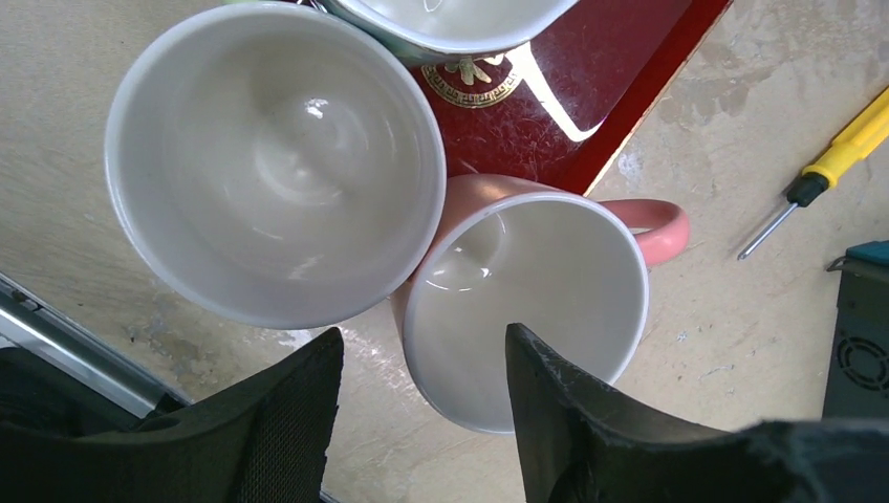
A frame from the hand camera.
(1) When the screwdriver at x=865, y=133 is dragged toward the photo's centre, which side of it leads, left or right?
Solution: left
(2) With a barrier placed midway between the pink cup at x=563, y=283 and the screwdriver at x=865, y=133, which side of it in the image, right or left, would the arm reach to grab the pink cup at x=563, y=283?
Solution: left
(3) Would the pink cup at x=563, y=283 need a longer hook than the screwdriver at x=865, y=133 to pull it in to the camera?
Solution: no
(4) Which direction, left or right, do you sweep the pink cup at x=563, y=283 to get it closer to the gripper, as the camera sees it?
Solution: left
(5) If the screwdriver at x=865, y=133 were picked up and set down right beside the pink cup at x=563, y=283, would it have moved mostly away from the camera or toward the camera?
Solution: toward the camera
